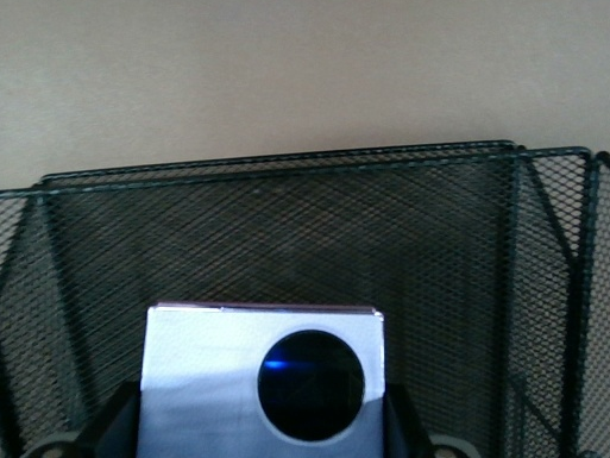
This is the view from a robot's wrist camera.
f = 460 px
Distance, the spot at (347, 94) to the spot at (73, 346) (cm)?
about 19.4 cm

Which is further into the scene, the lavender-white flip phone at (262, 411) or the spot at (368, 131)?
the spot at (368, 131)

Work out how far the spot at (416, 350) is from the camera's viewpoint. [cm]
about 25.9 cm

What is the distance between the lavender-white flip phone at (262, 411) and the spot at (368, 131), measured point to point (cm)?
about 14.6 cm

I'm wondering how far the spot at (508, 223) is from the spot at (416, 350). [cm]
about 8.5 cm

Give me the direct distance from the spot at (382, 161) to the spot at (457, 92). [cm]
about 5.3 cm

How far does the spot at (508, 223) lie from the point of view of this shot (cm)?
about 24.2 cm

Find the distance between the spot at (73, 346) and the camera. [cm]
about 24.1 cm

